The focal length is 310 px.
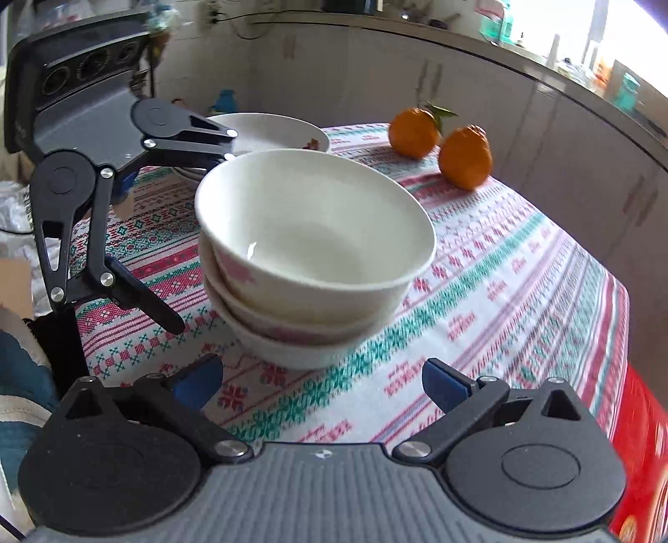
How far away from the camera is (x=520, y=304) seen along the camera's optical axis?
0.838 ft

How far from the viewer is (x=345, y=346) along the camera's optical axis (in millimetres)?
137

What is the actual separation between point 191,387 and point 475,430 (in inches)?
3.72

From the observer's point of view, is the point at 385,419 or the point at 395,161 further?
the point at 395,161

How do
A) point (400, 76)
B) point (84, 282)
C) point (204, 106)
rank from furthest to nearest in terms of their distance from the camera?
point (204, 106) > point (400, 76) > point (84, 282)

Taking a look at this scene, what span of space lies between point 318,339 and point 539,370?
0.198 m

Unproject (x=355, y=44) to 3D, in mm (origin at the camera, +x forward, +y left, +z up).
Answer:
(1025, -136, 1034)

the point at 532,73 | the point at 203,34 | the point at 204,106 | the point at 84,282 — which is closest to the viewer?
the point at 84,282

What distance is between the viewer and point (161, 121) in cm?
17.2

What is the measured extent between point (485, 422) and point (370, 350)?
131mm

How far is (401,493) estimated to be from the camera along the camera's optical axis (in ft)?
0.138

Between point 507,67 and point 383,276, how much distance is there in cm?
102.2

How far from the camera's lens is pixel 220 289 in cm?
12.7

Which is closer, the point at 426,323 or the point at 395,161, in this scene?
the point at 426,323

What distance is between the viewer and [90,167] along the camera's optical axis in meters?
0.130

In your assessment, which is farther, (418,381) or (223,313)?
(418,381)

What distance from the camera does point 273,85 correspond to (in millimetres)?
1516

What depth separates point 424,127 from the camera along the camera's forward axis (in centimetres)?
40.3

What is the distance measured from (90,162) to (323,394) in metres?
0.195

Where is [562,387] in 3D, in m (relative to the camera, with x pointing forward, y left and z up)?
(0.071, -0.074, -0.031)

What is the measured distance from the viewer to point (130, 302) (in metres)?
0.137

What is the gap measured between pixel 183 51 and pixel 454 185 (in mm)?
1721

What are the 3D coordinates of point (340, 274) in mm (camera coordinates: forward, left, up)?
(178, -10, 7)
